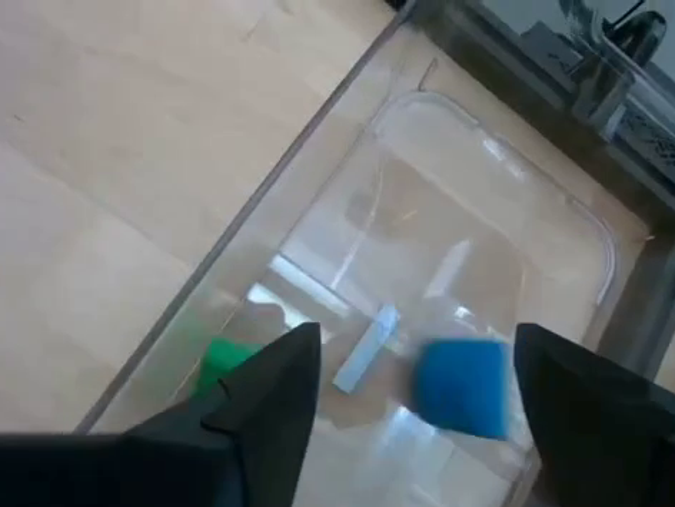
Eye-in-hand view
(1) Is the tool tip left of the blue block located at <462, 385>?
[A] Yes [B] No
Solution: [A] Yes
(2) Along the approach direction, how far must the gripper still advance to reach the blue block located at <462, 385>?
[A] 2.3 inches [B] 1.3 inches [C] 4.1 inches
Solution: [A] 2.3 inches
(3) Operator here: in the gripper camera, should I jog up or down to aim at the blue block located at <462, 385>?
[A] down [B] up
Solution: [A] down
